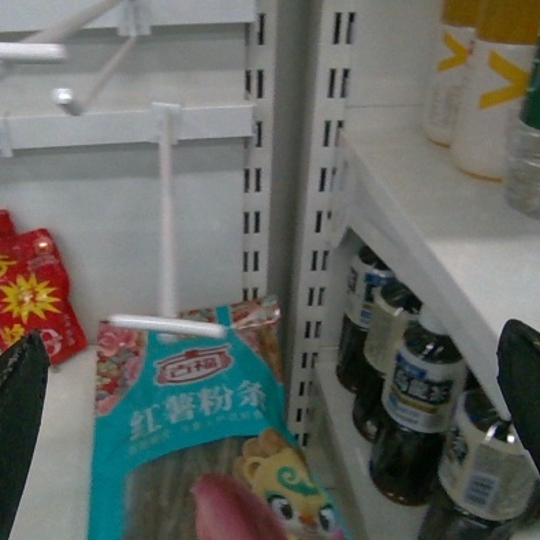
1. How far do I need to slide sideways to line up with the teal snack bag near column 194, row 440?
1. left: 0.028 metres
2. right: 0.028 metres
1
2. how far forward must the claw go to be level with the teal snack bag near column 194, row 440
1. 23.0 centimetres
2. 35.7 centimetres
1
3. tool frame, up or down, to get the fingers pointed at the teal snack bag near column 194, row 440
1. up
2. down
2
